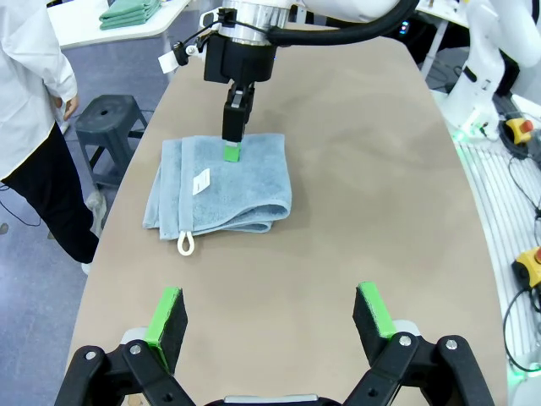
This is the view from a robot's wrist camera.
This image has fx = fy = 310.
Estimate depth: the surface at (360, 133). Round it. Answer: 53 cm
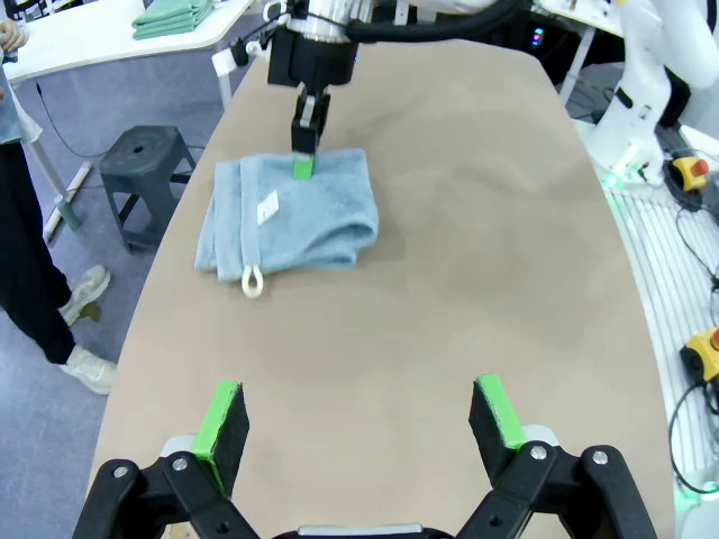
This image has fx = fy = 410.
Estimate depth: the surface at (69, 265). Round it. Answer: 145 cm
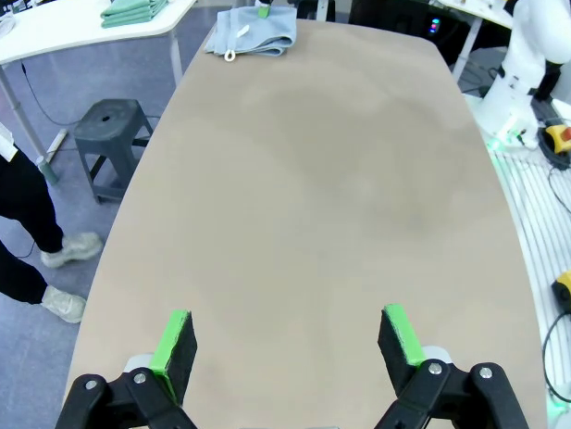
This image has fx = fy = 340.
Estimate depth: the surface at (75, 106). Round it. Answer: 196 cm
